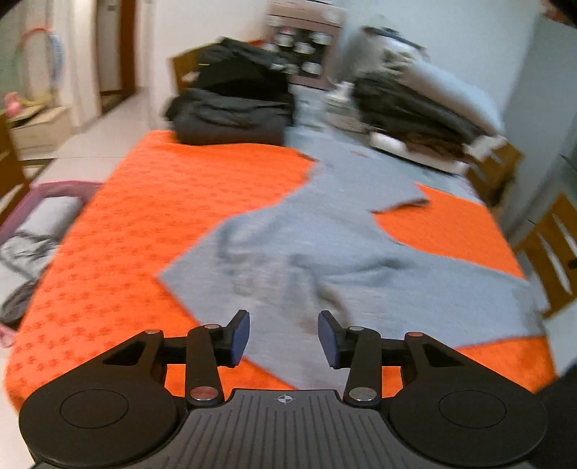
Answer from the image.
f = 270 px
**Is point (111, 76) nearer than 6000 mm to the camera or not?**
yes

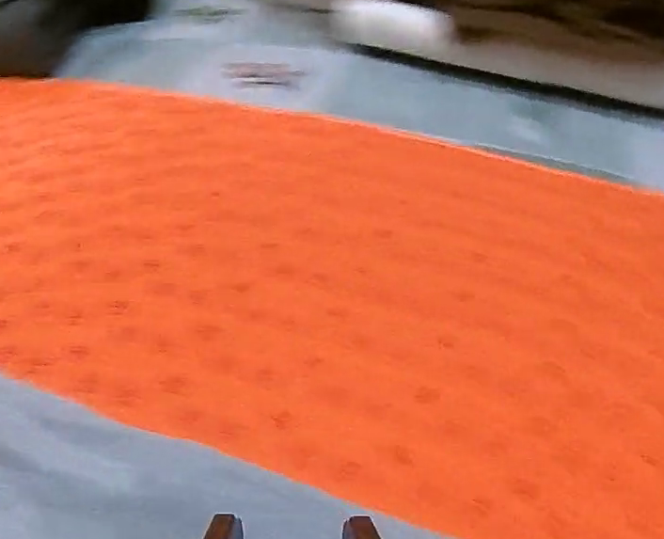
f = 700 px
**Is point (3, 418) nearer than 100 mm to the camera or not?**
no

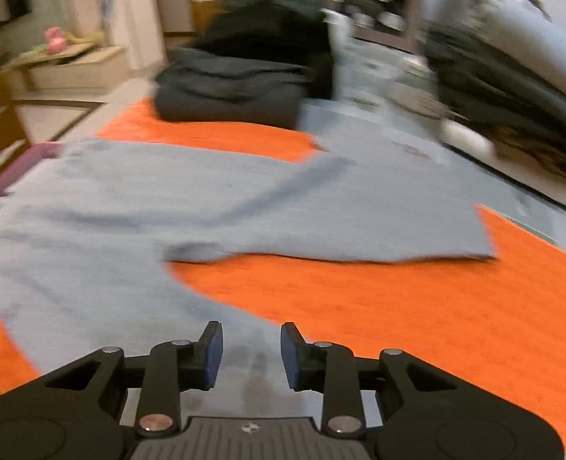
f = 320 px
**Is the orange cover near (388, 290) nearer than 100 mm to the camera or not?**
no

